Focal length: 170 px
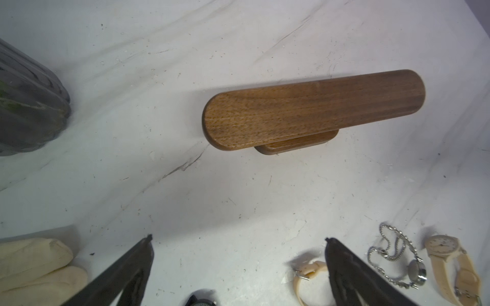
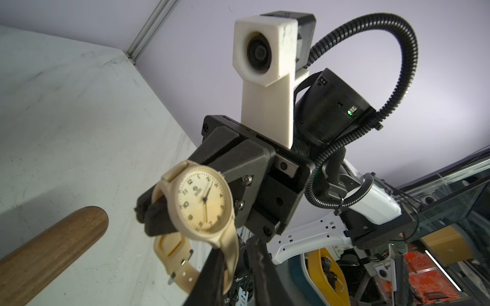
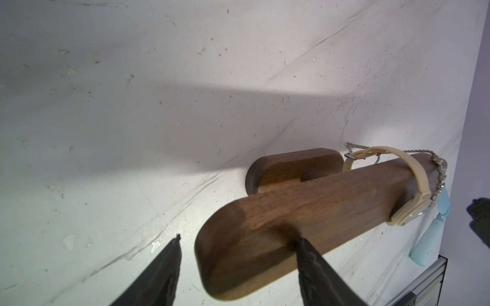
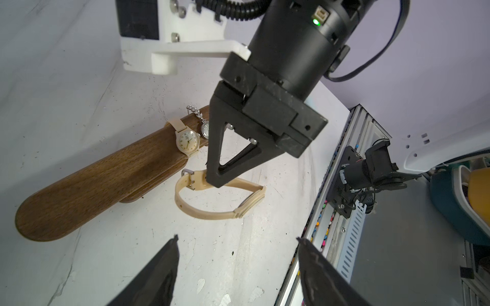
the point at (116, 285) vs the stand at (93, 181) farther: The point at (116, 285)
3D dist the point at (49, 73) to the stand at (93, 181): 23.6 cm
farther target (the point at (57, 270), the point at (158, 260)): The point at (57, 270)
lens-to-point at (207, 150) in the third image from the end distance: 12.1 cm
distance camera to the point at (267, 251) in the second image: 8.2 cm
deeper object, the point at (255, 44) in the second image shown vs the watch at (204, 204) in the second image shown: The point at (255, 44) in the second image shown
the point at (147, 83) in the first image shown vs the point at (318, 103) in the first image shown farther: The point at (147, 83) in the first image shown
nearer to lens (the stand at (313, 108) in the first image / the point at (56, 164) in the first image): The stand at (313, 108) in the first image
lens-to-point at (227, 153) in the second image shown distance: 12.0 cm
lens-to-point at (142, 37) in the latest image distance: 11.3 cm
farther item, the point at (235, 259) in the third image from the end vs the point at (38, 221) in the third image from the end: The point at (38, 221) in the third image from the end
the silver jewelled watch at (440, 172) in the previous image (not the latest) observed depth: 16.2 cm
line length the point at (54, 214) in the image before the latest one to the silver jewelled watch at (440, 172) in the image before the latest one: 31.6 cm
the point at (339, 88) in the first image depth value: 17.3 cm
